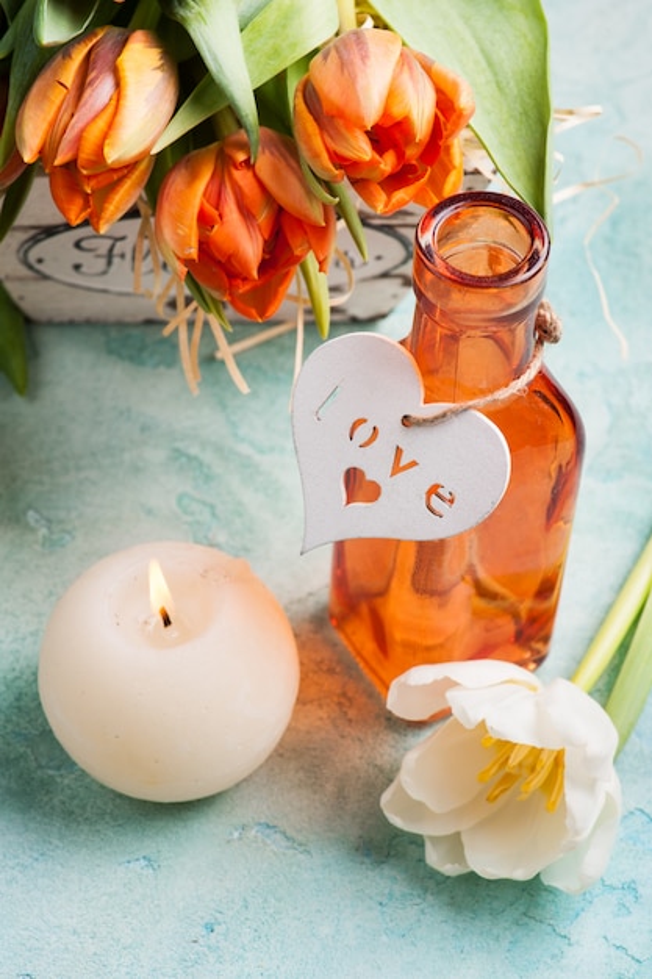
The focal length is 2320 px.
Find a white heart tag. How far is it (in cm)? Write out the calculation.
Pixel: (386, 449)
Edge pixels: (299, 376), (477, 523)
Apparent size = √((477 − 299)² + (523 − 376)²) = 231 px
Actual size ≈ 6.2 cm
Depth = focal length × actual size ÷ apparent size = 2320 × 6.2 ÷ 231 = 62.3 cm
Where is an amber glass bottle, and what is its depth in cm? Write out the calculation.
Pixel: (541, 444)
Edge pixels: (452, 656), (504, 196)
Apparent size = √((504 − 452)² + (656 − 196)²) = 463 px
Actual size ≈ 13.4 cm
Depth = focal length × actual size ÷ apparent size = 2320 × 13.4 ÷ 463 = 67.1 cm
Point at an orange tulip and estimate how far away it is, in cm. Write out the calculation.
Pixel: (99, 121)
Edge pixels: (69, 222), (125, 30)
Apparent size = √((125 − 69)² + (222 − 30)²) = 200 px
Actual size ≈ 5.3 cm
Depth = focal length × actual size ÷ apparent size = 2320 × 5.3 ÷ 200 = 61.5 cm
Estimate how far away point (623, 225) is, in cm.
83.6
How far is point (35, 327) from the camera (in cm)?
81.1
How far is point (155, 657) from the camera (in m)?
0.66
